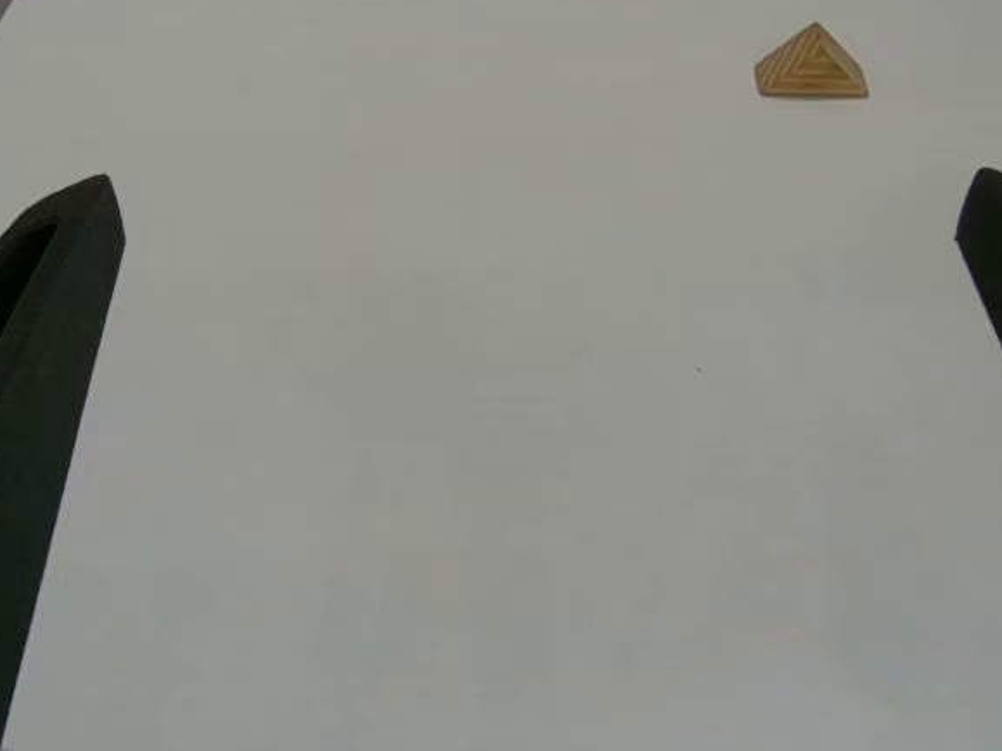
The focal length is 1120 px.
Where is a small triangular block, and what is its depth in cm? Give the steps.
Location: (809, 70)
Endpoints: (762, 58), (854, 61)
Apparent size = sqrt((854 - 762)**2 + (61 - 58)**2) = 92 px
Real size ~ 4.0 cm
Depth = focal length * real size / apparent size = 1120 * 4.0 / 92 = 48.7 cm
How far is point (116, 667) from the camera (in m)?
0.30
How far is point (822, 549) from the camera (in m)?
0.33
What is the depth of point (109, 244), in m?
0.12
